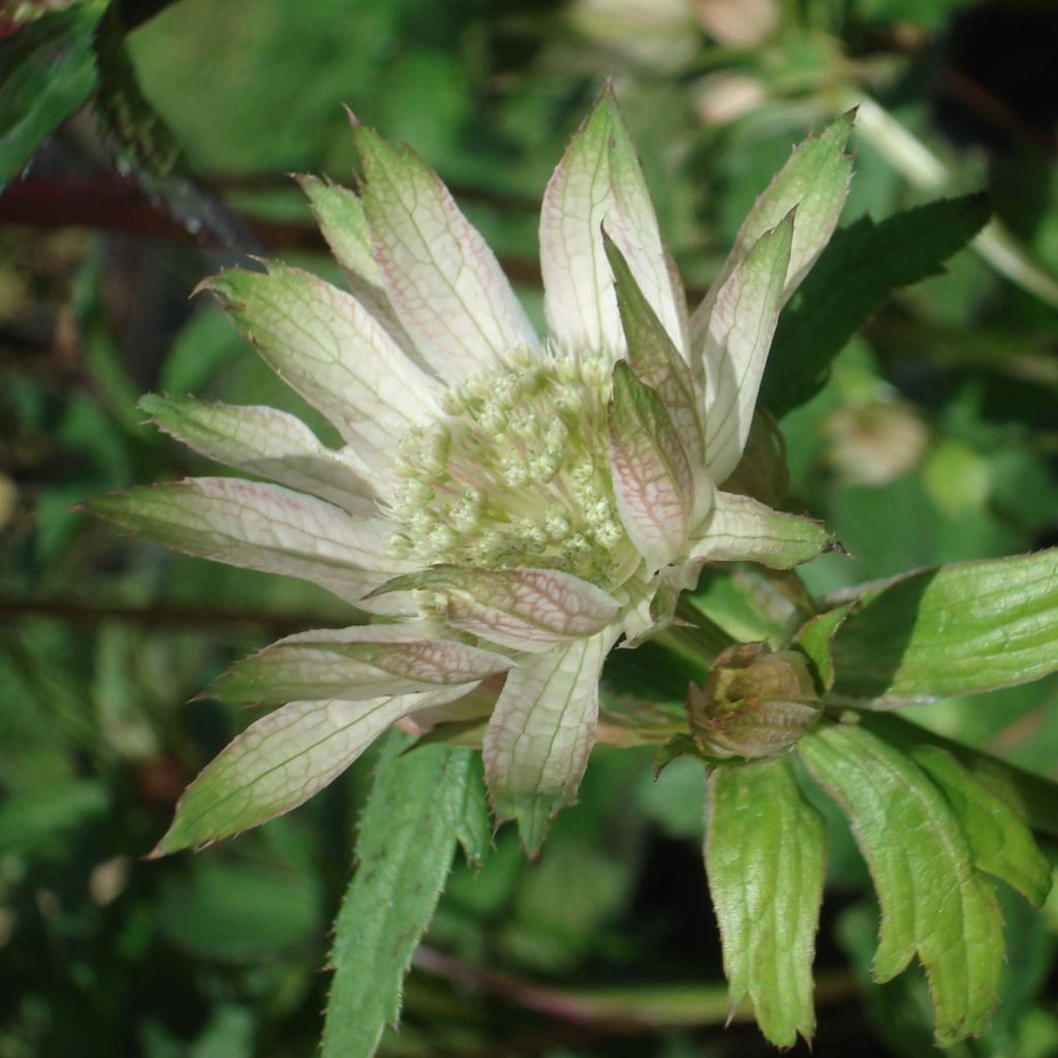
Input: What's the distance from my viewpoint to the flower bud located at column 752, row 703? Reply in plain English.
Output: 6.9 centimeters or so.
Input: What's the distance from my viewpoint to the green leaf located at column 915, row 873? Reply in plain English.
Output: 7.2 centimeters or so.
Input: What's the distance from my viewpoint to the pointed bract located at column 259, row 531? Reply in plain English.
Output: 7.4 centimeters or so.
